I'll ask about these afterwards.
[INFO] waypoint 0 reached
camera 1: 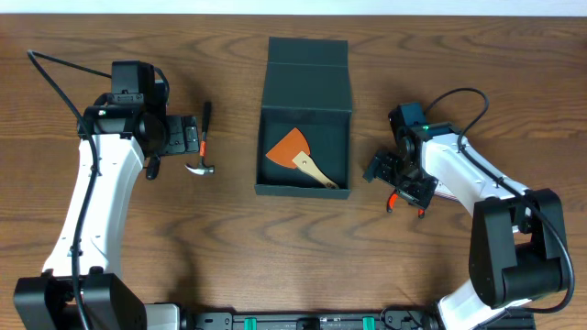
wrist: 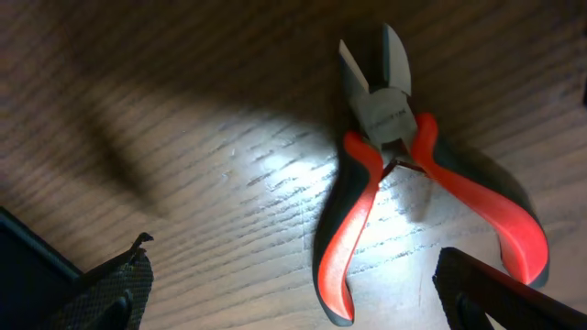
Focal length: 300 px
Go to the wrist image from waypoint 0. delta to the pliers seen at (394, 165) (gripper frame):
right 3.3 centimetres, then up 3.2 centimetres, then forward 1.3 centimetres
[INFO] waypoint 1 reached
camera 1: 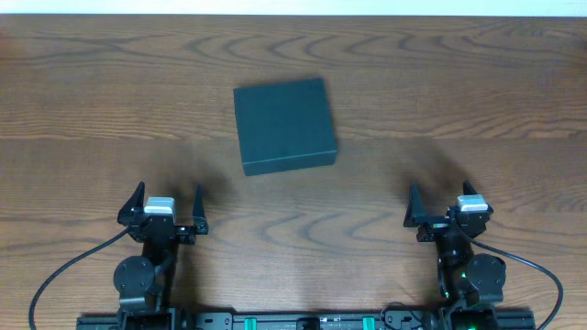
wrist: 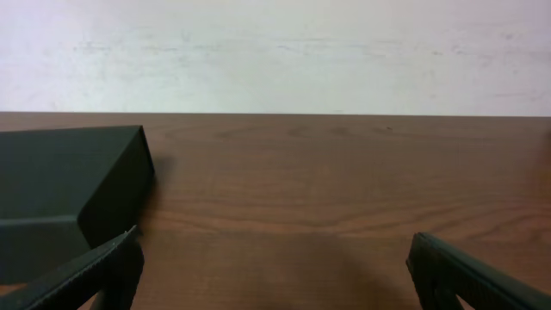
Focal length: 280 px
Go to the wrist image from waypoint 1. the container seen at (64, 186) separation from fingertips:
26.5 centimetres
